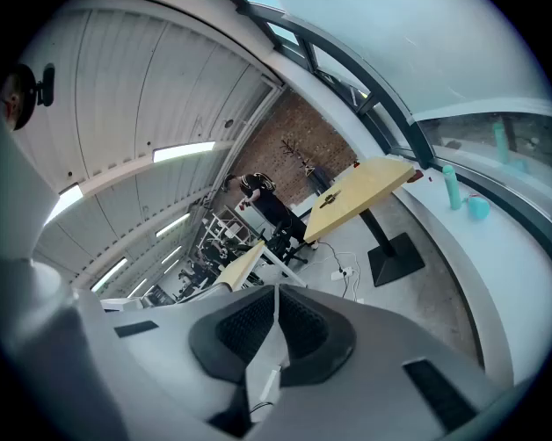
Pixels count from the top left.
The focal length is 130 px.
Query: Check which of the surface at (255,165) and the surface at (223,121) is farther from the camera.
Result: The surface at (255,165)
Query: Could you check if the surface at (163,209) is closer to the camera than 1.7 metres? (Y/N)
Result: N
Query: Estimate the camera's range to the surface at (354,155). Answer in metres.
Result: 2.45 metres
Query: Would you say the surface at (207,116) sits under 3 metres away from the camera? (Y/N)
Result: Y
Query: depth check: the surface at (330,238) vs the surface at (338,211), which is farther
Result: The surface at (330,238)
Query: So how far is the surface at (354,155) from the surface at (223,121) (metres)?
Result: 2.88 metres
